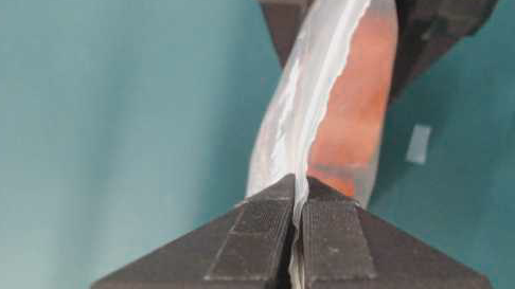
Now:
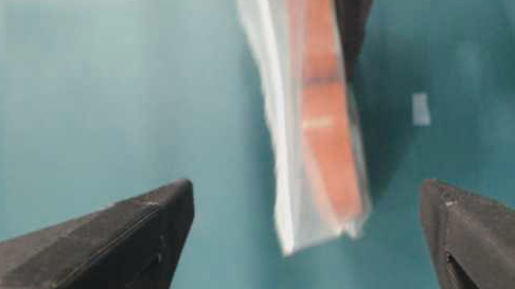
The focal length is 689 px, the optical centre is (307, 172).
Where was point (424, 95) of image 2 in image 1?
[428, 130]
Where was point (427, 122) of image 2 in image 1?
[421, 161]
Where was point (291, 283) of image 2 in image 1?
out of view
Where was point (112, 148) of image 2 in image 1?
[49, 92]
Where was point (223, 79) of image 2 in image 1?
[198, 44]
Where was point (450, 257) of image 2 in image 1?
on the gripper
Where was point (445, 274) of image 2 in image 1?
on the gripper
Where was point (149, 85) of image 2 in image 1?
[107, 25]
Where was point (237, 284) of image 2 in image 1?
hidden
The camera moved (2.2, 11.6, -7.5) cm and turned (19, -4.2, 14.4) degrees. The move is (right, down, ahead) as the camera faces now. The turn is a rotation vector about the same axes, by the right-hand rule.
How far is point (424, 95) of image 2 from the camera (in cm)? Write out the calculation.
Same point in image 1: (428, 130)
Lens distortion: small
With the camera's turn undone = (428, 130) rotated by (-19, 4.2, -14.4) degrees = (500, 325)
Parallax in y = 325 - 95 = 230 px
Pixels from centre = 325 - 172 = 153 px
Depth = (focal length · move down - pixels from centre · move ahead) / parallax = (689 · 11.6 - 153 · (-7.5)) / 230 = (7992.4 - (-1147.5)) / 230 = 9139.9 / 230 = 39.7 cm
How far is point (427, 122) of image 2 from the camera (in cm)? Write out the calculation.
Same point in image 1: (421, 161)
Lens distortion: small
With the camera's turn undone = (421, 161) rotated by (-19, 4.2, -14.4) degrees = (503, 359)
Parallax in y = 359 - 122 = 237 px
Pixels from centre = 359 - 172 = 187 px
Depth = (focal length · move down - pixels from centre · move ahead) / parallax = (689 · 11.6 - 187 · (-7.5)) / 237 = (7992.4 - (-1402.5)) / 237 = 9394.9 / 237 = 39.6 cm
